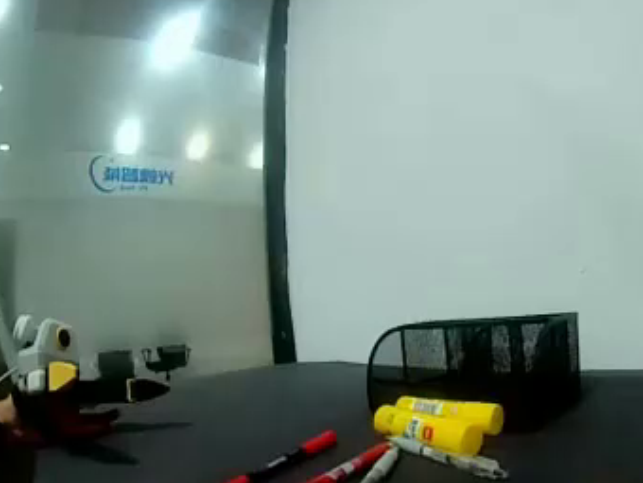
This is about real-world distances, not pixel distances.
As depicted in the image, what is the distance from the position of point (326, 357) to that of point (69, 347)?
0.72 m

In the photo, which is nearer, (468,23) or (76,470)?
(76,470)

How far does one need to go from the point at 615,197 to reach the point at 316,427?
0.53 metres

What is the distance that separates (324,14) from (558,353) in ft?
3.98

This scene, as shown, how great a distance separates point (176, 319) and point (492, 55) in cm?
95.8

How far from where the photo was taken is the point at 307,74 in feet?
3.93

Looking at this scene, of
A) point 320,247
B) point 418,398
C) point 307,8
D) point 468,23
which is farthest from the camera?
point 307,8

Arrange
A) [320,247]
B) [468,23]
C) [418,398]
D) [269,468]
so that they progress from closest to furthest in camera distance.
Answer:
[269,468], [418,398], [468,23], [320,247]

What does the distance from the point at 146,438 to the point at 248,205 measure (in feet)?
2.87

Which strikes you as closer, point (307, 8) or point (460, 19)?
point (460, 19)

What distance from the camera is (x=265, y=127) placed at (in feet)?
4.15

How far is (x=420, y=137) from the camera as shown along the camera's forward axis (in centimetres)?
80.8

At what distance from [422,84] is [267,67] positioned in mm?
702

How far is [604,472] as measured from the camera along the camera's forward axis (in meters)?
0.17

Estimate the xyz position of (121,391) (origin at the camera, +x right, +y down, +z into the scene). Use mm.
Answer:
(-248, 164, 416)

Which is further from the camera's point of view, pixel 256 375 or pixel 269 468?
pixel 256 375

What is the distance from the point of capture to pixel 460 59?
736 millimetres

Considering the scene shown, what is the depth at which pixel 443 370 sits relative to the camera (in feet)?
1.51

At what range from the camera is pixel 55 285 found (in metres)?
0.83

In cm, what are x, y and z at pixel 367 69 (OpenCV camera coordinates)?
(10.1, -44.9, 96.5)

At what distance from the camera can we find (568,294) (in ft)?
1.76

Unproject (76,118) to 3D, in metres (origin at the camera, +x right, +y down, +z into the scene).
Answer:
(-0.681, -0.364, 0.918)

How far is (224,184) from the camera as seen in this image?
1.16 meters
